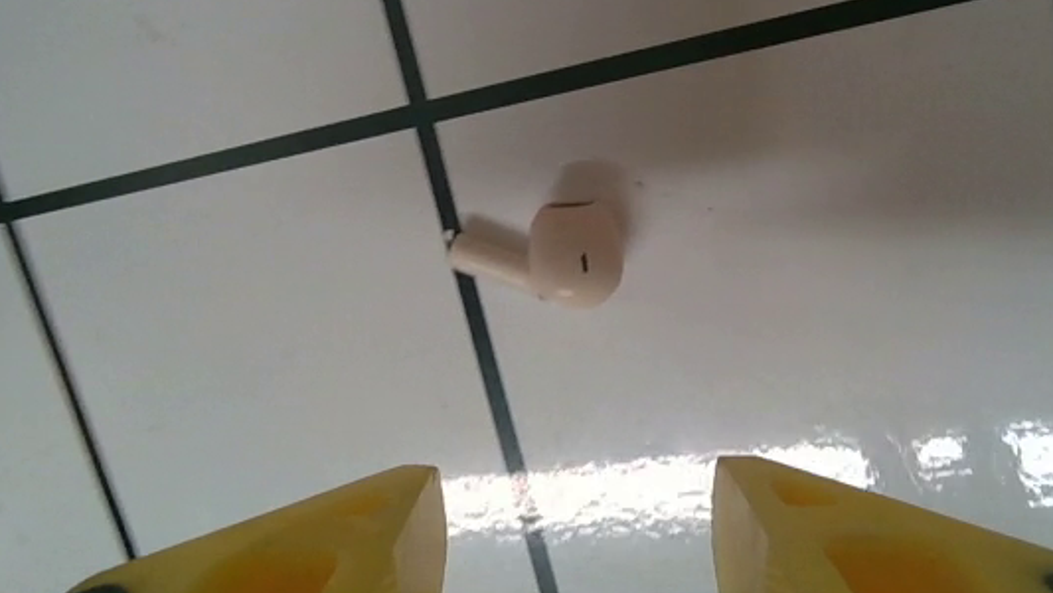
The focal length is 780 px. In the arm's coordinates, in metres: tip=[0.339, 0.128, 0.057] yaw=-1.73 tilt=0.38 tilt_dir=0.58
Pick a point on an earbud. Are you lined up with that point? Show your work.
Earbud: pixel (569, 265)
Where the gripper would land: (641, 364)
Error right in the picture ≈ -0.010 m
Error up in the picture ≈ 0.020 m
Picture right, in the arm's axes = (cos(yaw), sin(yaw)) = (cos(-1.73), sin(-1.73)) = (-0.159, -0.987)
Picture up, in the arm's axes = (-sin(yaw), cos(yaw)) = (0.987, -0.159)
Move = error right × picture right + error up × picture up = -0.010 × (-0.159, -0.987) + 0.020 × (0.987, -0.159) = (0.021, 0.007) m
New position = tip + move = (0.339, 0.128) + (0.021, 0.007) = (0.360, 0.135) m
Distance to move = √(0.021² + 0.007²) = 0.022 m
Lined up (within 0.02 m)? 0.022 ≥ 0.02, so no
